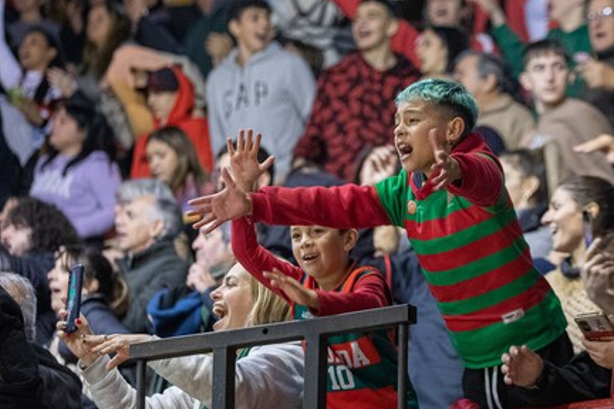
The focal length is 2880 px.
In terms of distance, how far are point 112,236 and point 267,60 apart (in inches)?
66.7

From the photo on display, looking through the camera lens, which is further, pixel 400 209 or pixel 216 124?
pixel 216 124

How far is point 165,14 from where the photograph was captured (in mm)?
16875

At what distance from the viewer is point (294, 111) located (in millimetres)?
15074

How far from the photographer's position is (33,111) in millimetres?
16311

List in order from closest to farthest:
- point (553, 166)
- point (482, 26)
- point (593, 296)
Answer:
point (593, 296) → point (553, 166) → point (482, 26)

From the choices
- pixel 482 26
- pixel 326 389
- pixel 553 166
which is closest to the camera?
pixel 326 389

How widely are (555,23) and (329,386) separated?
24.0 feet

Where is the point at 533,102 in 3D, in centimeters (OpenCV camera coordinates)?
(110, -49, 1392)

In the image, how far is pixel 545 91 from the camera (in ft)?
44.9

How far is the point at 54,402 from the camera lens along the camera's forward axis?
7972 millimetres

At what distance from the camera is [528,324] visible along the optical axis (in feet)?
22.9

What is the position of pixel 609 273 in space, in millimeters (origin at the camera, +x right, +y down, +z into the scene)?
(990, 226, 9440)

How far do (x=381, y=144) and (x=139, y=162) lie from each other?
1.65 m

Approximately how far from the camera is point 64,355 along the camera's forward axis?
1054cm

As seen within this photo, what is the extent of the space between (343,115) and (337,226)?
7425 mm

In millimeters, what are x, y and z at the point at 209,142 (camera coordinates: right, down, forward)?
(-519, -330, 15373)

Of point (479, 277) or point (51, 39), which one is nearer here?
point (479, 277)

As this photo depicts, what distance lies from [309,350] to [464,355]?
1.99ft

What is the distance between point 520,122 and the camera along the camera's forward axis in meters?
13.6

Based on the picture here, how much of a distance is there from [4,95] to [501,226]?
9.73 metres

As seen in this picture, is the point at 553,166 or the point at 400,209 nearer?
the point at 400,209

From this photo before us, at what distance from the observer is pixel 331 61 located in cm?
1547
